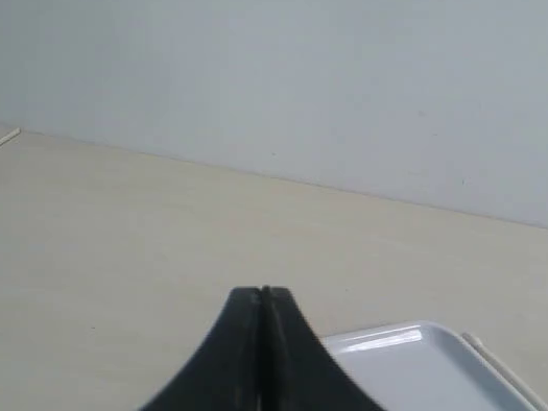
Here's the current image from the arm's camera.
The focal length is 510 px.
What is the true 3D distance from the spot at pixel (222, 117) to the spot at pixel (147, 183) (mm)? 133 mm
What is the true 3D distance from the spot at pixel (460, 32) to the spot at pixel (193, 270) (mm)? 408 mm
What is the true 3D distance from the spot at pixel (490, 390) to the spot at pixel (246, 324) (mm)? 374 mm
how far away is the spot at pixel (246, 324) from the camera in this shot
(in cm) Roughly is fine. 10 cm
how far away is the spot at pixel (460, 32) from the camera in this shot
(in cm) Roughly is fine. 60 cm
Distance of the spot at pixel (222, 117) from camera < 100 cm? yes
